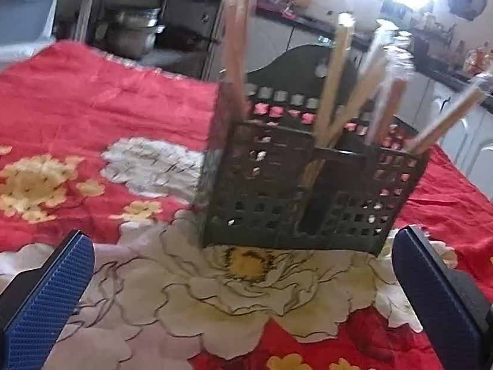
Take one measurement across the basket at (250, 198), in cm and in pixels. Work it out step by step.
Physical size ≈ 17.3 cm
Edge pixels: (307, 249), (318, 45)
Apparent size = √((318 − 307)² + (249 − 45)²) = 204 px
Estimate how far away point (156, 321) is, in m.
0.188
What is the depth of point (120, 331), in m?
0.173
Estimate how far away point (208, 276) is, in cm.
23.4
